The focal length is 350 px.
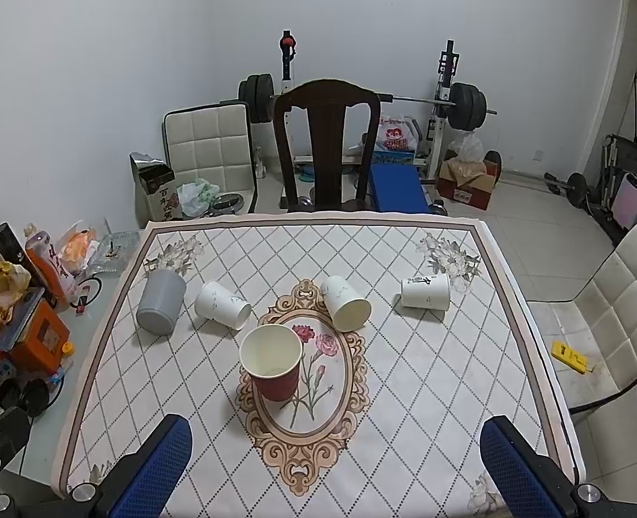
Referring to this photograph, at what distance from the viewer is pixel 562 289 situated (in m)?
1.684

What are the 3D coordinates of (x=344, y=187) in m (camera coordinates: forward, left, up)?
(2.174, -0.158, 0.456)

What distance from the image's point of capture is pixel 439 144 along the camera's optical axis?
2.234 metres

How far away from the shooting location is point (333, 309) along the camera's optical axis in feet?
1.916

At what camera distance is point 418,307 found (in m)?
0.632

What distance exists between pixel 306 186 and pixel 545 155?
2061 mm

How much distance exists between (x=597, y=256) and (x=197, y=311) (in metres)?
2.610

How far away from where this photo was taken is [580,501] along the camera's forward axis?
52 millimetres

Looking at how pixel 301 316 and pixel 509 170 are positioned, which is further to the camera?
pixel 509 170

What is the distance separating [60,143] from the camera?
767 mm

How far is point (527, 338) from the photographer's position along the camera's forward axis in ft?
1.925

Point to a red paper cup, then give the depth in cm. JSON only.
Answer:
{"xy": [273, 361], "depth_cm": 45.9}

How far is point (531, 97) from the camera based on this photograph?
7.019 ft

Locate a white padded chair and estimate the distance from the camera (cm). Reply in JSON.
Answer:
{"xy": [619, 307], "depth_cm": 81.2}

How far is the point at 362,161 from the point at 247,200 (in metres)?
0.529

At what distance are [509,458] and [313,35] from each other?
2.437 meters

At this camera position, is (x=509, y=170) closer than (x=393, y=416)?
No

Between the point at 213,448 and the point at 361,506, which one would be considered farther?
the point at 213,448

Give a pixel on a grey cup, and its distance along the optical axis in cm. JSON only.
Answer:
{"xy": [160, 301], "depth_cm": 58.7}

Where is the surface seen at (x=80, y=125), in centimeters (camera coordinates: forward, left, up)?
(85.0, 73.7, 45.3)
